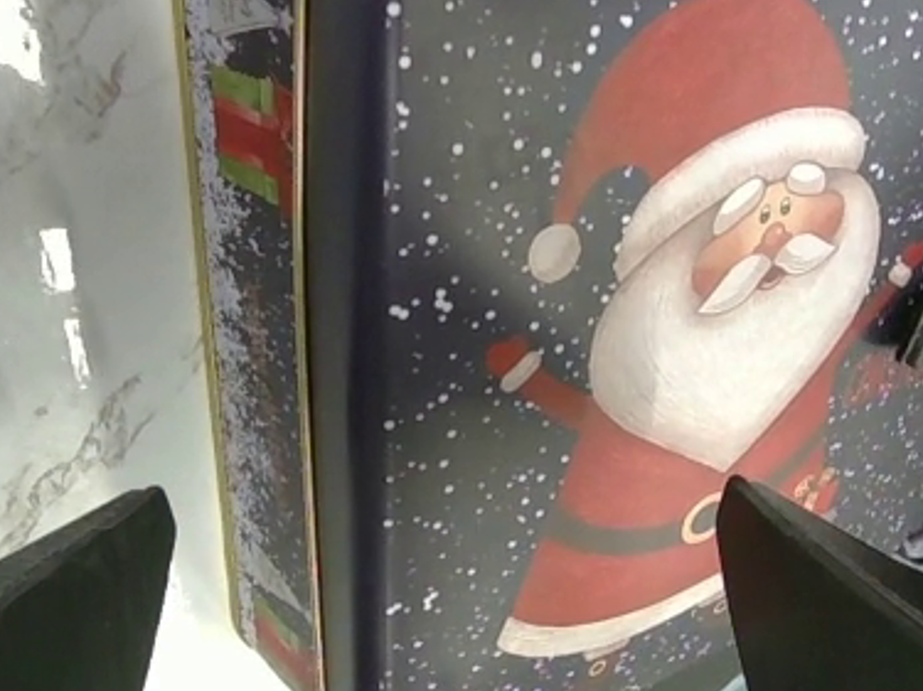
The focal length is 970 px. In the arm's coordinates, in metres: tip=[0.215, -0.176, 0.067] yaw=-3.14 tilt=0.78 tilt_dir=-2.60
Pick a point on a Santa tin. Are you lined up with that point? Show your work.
Santa tin: pixel (651, 131)
Where the gripper would land if it went straight down: (438, 508)
Error right in the picture ≈ 0.031 m
Error up in the picture ≈ 0.055 m
Picture right, in the arm's axes = (cos(yaw), sin(yaw)) = (cos(-3.14), sin(-3.14)) = (-1.000, -0.002)
Picture up, in the arm's axes = (-sin(yaw), cos(yaw)) = (0.002, -1.000)
Move = error right * picture right + error up * picture up = 0.031 * (-1.000, -0.002) + 0.055 * (0.002, -1.000) = (-0.031, -0.055) m
Goal = tip + move = (0.215, -0.176) + (-0.031, -0.055) = (0.184, -0.231) m
Length of the move = sqrt((-0.031)^2 + (-0.055)^2) = 0.063 m
Lined up (within 0.02 m)? 0.063 >= 0.02, so no
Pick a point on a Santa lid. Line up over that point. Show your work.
Santa lid: pixel (727, 94)
Where the gripper would land if it went straight down: (438, 508)
Error right in the picture ≈ 0.046 m
Error up in the picture ≈ 0.059 m
Picture right, in the arm's axes = (cos(yaw), sin(yaw)) = (cos(-3.14), sin(-3.14)) = (-1.000, -0.002)
Picture up, in the arm's axes = (-sin(yaw), cos(yaw)) = (0.002, -1.000)
Move = error right * picture right + error up * picture up = 0.046 * (-1.000, -0.002) + 0.059 * (0.002, -1.000) = (-0.046, -0.059) m
Goal = tip + move = (0.215, -0.176) + (-0.046, -0.059) = (0.169, -0.235) m
Length of the move = sqrt((-0.046)^2 + (-0.059)^2) = 0.075 m
Lined up to begin with (within 0.02 m)? 0.075 >= 0.02, so no
